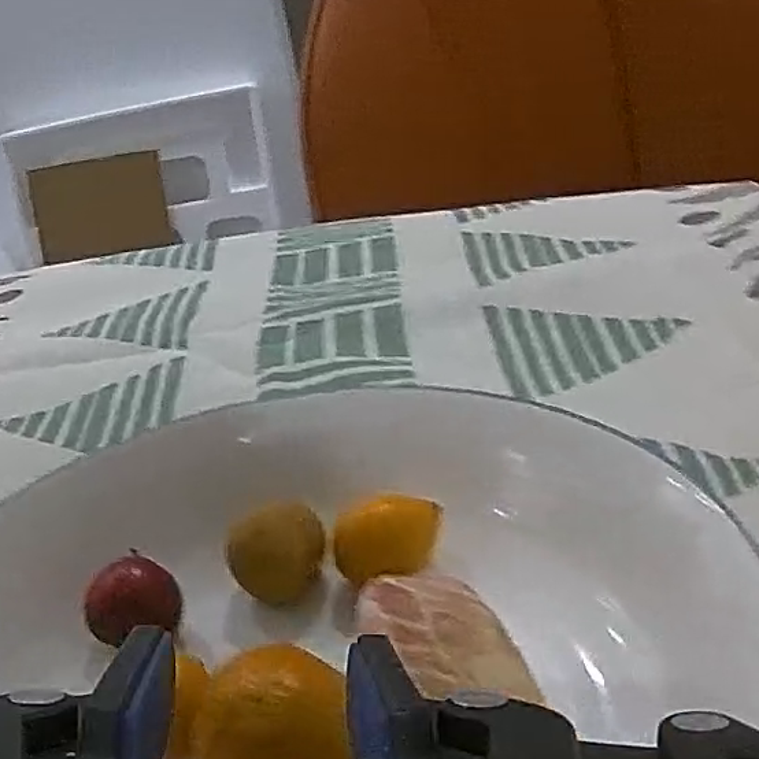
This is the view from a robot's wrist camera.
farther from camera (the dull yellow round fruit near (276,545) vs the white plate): The dull yellow round fruit
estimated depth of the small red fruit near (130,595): 0.25 meters
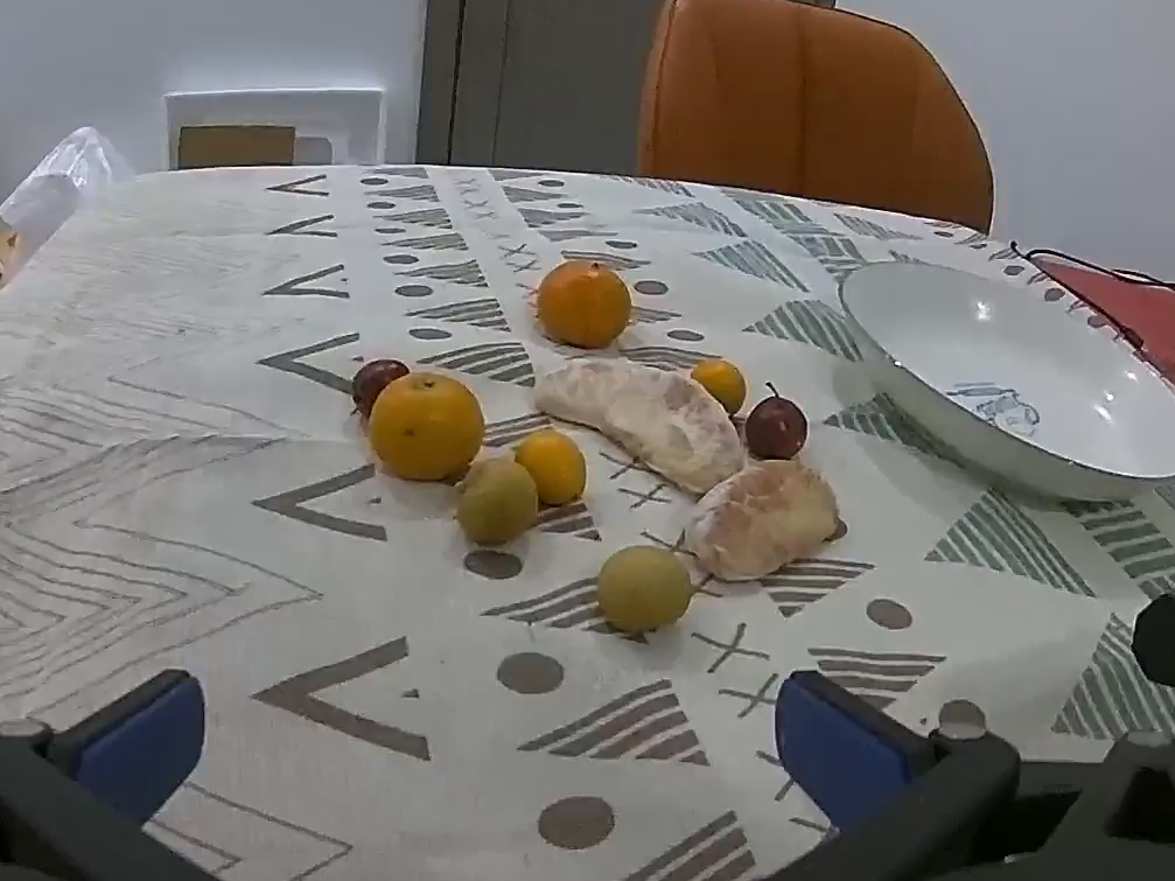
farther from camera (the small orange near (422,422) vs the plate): The plate
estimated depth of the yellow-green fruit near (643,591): 0.25 meters
